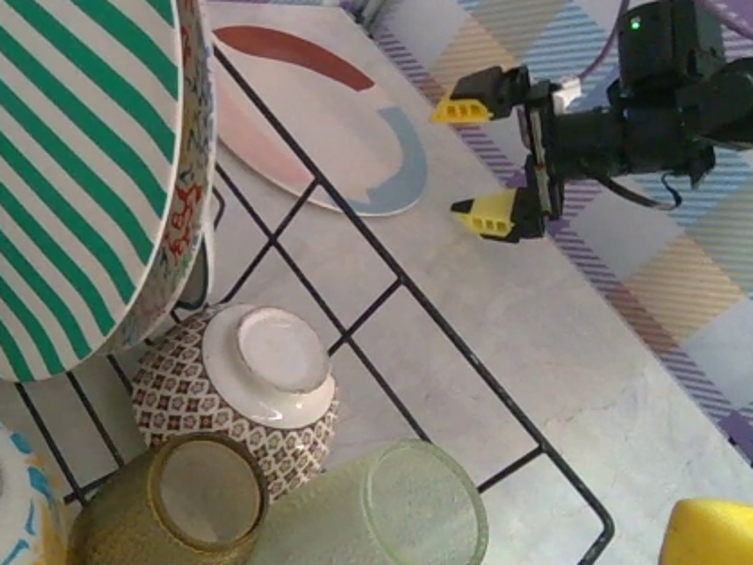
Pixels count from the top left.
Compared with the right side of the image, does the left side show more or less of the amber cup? more
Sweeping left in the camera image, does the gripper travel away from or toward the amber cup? toward
